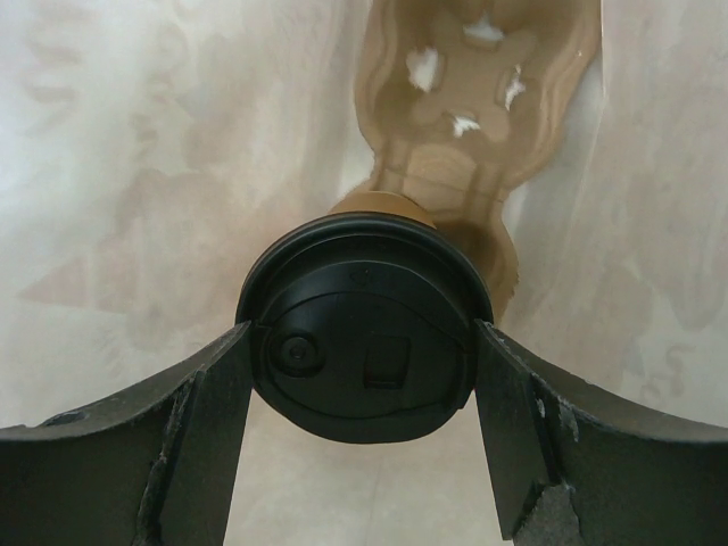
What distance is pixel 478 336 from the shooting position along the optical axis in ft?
0.454

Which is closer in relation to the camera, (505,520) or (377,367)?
(505,520)

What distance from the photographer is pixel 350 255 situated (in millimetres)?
135

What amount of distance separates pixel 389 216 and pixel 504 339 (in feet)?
0.168

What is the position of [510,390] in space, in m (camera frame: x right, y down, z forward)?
(0.034, 0.028, 0.108)

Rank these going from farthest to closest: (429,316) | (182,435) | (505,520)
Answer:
(429,316)
(505,520)
(182,435)

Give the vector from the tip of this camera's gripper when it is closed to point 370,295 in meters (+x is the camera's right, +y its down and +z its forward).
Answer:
(0.002, -0.013, -0.017)

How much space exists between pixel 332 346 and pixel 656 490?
95mm

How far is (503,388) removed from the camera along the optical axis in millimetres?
114

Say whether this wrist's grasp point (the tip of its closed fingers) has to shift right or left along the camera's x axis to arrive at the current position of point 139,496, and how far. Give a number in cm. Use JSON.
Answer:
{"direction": "left", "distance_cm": 3.6}

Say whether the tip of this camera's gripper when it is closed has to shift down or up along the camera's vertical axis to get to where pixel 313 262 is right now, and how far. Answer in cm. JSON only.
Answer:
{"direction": "up", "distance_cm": 2.2}

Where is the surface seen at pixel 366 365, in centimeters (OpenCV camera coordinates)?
(-0.1, 2.8, 13.9)

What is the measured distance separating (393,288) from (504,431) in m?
0.049

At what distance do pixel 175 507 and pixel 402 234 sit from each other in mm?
94

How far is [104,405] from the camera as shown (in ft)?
0.267

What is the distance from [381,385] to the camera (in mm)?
141

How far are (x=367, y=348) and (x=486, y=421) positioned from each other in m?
0.041

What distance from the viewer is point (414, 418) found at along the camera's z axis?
0.474ft

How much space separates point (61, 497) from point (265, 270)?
0.093 m

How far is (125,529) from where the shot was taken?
2.78 inches

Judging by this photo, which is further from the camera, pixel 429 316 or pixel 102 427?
pixel 429 316

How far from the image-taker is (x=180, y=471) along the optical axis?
8.6 cm

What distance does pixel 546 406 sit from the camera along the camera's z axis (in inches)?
3.39

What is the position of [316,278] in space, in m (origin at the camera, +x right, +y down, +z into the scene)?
(-0.016, 0.001, 0.134)

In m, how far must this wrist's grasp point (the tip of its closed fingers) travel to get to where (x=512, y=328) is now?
0.142

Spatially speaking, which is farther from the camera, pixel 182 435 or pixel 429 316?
pixel 429 316

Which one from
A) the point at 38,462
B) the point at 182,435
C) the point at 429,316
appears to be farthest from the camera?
the point at 429,316
